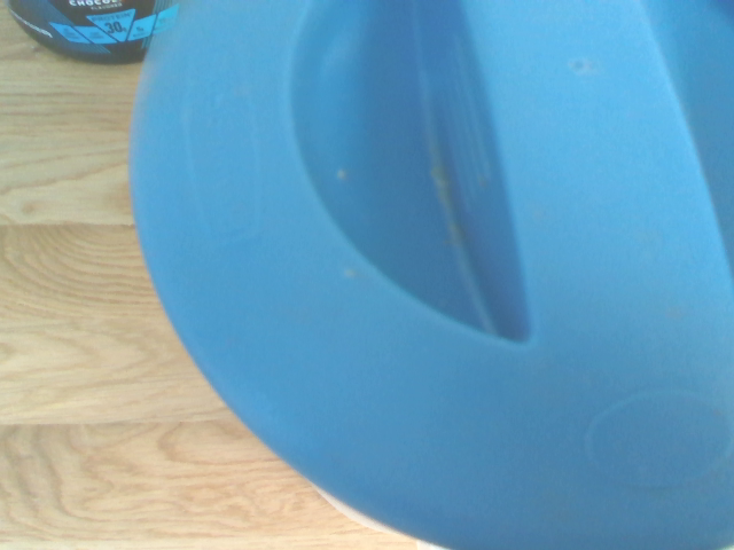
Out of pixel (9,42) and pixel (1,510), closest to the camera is pixel (1,510).
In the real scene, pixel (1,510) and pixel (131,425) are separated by 0.065 meters, point to point.
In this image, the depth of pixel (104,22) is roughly 0.376 meters.
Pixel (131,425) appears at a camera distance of 0.332 meters.
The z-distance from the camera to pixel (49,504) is 0.318 meters.
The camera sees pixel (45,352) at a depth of 0.342 meters.
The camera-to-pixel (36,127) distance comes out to 0.386 meters.
